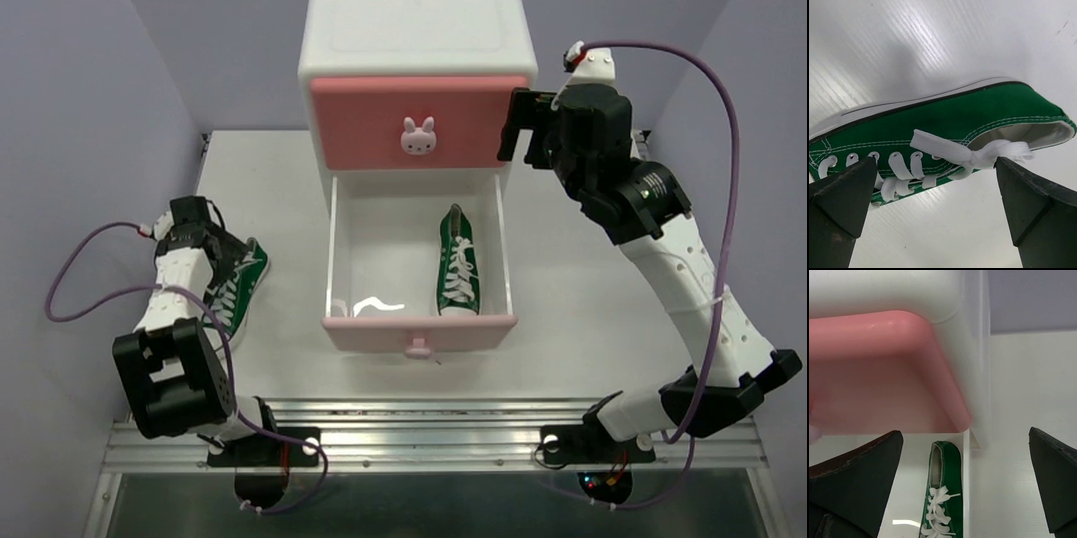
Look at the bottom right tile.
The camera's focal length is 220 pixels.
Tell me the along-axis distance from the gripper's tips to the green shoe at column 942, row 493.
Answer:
0.042 m
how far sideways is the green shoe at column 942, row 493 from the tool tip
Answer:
0.044 m to the left
